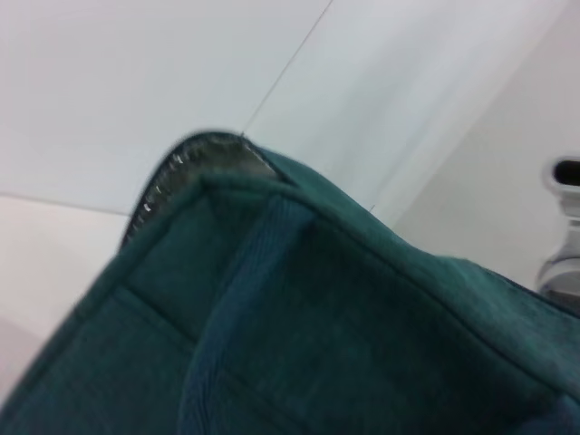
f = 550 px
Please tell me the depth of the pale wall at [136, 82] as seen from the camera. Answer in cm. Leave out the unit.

51

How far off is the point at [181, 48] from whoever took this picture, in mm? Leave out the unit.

526

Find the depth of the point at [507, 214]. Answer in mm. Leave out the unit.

1632

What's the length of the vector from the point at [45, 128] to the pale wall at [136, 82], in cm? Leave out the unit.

9

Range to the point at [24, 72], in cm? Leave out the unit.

42

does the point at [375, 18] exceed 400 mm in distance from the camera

Yes

